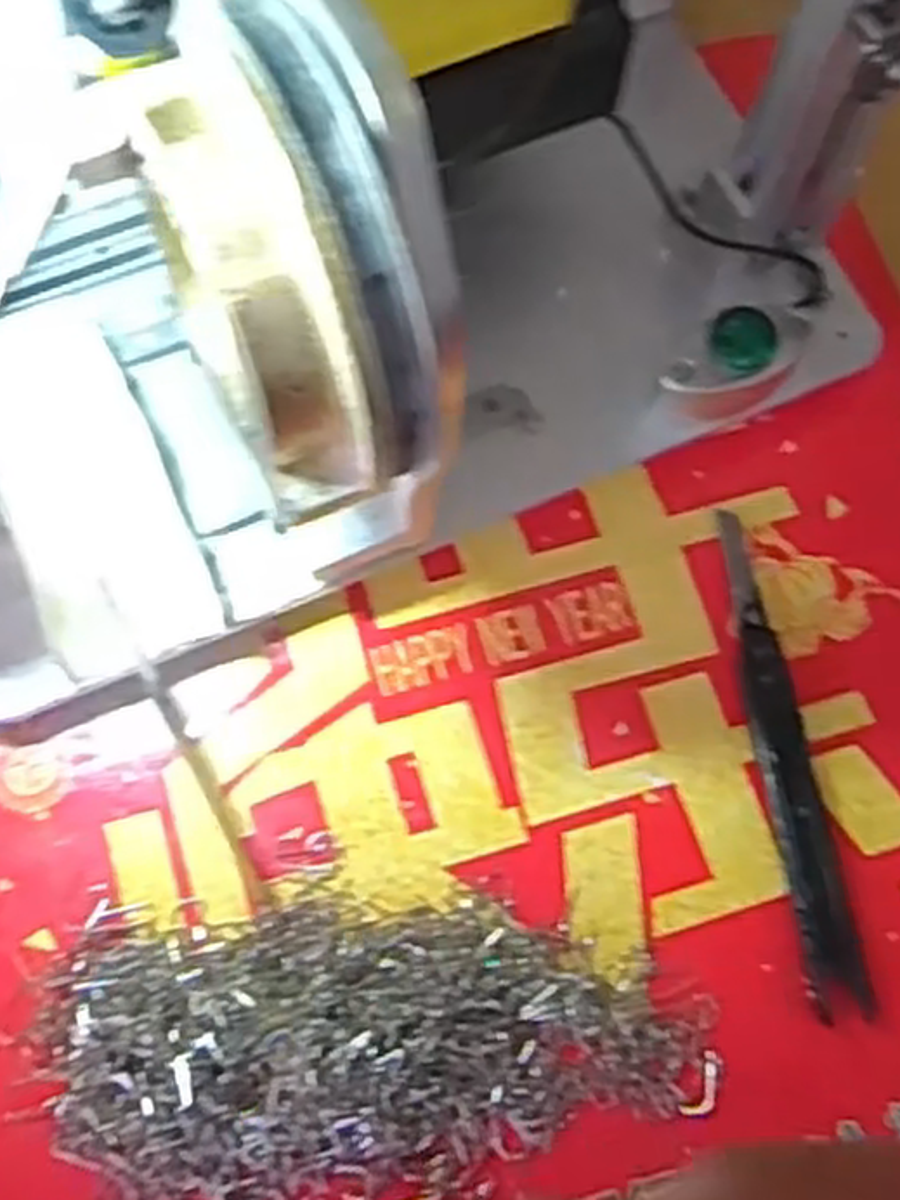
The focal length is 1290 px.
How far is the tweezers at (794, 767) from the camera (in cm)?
43.7
